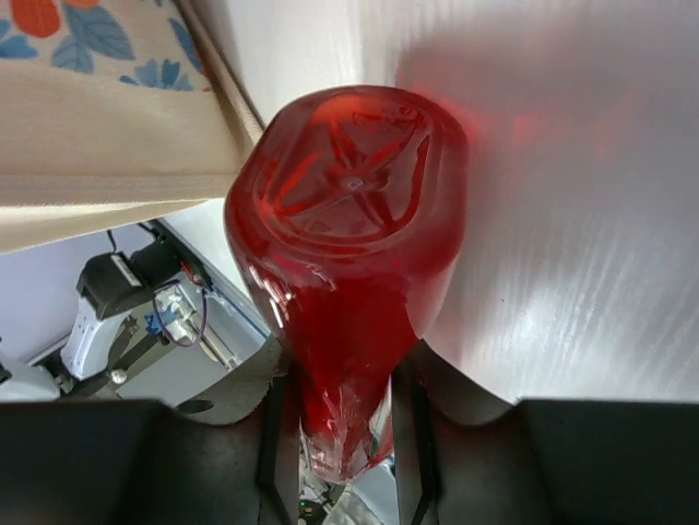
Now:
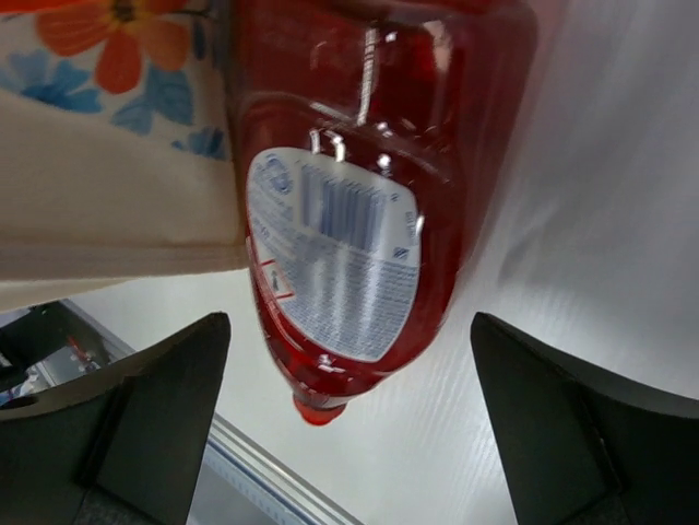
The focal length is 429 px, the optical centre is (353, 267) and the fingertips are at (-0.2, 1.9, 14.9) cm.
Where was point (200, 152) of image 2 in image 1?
[154, 85]
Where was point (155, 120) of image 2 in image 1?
[95, 59]
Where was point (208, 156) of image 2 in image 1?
[165, 88]
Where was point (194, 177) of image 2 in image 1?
[158, 110]
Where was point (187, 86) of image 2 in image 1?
[112, 21]
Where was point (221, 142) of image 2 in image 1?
[179, 73]
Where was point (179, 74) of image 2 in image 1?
[99, 10]
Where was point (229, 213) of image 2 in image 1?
[215, 143]
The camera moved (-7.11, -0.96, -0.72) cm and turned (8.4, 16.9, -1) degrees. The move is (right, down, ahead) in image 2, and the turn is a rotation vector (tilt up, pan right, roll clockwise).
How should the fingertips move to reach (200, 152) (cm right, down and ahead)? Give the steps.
Same point in image 1: (154, 85)
Lens distortion: small
With the camera's turn undone = (154, 85) rotated by (-8.4, -16.9, 1) degrees = (-8, 122)
Disparity in x = -8 - 200 = -208 px
Pixels from centre = -8 - 353 = -361 px
Depth = (focal length * move right - pixels from centre * move ahead) / disparity = (429 * (-7.11) - (-361) * (-0.72)) / (-208) = (-3050.19 - 259.92) / (-208) = -3310.11 / (-208) = 15.9 cm
Right of the camera = (x - centre x) * depth / focal length = (200 - 353) * 15.9 / 429 = -5.7 cm
Down from the camera = (y - centre y) * depth / focal length = (152 - 267) * 15.9 / 429 = -4.3 cm
From the fingertips = (right, down, depth) - fingertips = (-5.7, -4.3, 15.9) - (-0.2, 1.9, 14.9) = (-5.5, -6.2, 1.0) cm
Is that point where the fingertips would close? no
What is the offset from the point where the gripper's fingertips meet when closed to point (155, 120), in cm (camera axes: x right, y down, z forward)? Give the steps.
Same point in image 1: (95, 59)
Lens distortion: small
With the camera's turn undone = (95, 59) rotated by (-8.4, -16.9, 1) degrees = (-88, 83)
Disparity in x = -88 - 155 = -243 px
Pixels from centre = -88 - 353 = -441 px
Depth = (focal length * move right - pixels from centre * move ahead) / disparity = (429 * (-7.11) - (-441) * (-0.72)) / (-243) = (-3050.19 - 317.52) / (-243) = -3367.71 / (-243) = 13.9 cm
Right of the camera = (x - centre x) * depth / focal length = (155 - 353) * 13.9 / 429 = -6.4 cm
Down from the camera = (y - centre y) * depth / focal length = (120 - 267) * 13.9 / 429 = -4.8 cm
From the fingertips = (right, down, depth) - fingertips = (-6.4, -4.8, 13.9) - (-0.2, 1.9, 14.9) = (-6.2, -6.7, -1.0) cm
Is that point where the fingertips would close? no
